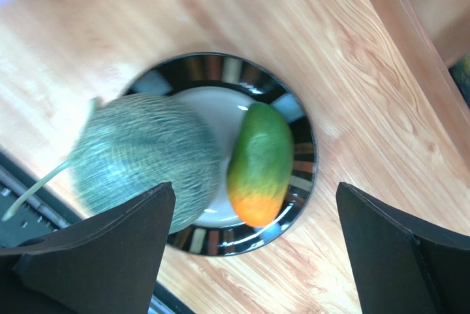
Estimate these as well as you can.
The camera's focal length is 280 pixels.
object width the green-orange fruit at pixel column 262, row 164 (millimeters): 58
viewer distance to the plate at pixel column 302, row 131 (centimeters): 29.0
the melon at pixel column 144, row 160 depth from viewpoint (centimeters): 19.0
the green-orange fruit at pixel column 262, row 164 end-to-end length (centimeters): 10.9
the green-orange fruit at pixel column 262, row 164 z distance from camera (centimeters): 24.7
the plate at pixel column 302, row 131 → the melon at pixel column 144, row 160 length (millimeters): 161
